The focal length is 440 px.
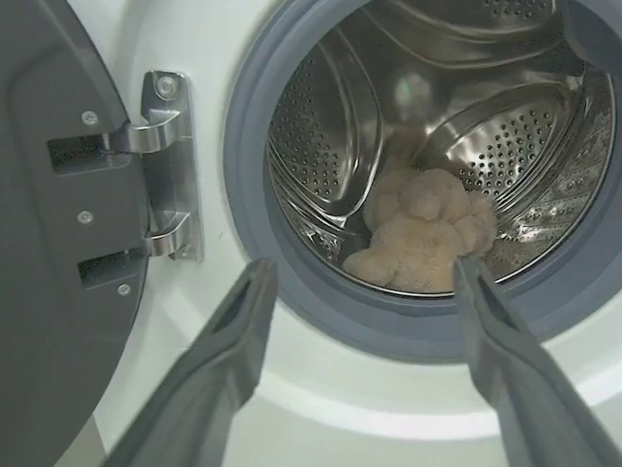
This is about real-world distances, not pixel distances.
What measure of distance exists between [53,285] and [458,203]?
1.672ft

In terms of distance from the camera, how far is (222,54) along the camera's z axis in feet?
0.960

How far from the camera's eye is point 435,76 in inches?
25.11

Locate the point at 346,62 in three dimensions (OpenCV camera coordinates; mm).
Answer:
(48, -243, 629)

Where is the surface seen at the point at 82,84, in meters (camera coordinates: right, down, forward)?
(-0.117, -0.077, 0.244)

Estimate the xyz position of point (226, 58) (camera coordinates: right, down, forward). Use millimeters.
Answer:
(-54, -112, 293)

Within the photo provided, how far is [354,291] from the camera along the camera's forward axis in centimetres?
44.5

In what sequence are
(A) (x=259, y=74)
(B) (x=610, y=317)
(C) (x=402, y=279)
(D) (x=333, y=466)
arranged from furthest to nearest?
1. (C) (x=402, y=279)
2. (D) (x=333, y=466)
3. (B) (x=610, y=317)
4. (A) (x=259, y=74)

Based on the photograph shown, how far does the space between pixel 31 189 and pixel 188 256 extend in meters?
0.131

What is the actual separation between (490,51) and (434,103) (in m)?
0.108

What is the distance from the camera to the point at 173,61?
0.977 feet

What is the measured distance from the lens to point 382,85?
2.123ft

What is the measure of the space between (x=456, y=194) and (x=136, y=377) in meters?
0.464

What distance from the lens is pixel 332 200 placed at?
29.42 inches

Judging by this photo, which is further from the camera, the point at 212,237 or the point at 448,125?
the point at 448,125

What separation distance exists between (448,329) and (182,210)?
0.823 ft

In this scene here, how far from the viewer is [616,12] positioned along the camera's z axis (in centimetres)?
24.0

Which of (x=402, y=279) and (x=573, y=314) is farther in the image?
(x=402, y=279)

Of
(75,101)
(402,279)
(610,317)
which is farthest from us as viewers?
(402,279)

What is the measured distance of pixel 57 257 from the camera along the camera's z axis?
0.271 metres

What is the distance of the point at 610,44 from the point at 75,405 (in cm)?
43.2

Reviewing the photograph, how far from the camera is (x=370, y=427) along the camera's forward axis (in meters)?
0.417

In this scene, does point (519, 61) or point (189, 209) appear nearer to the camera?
point (189, 209)
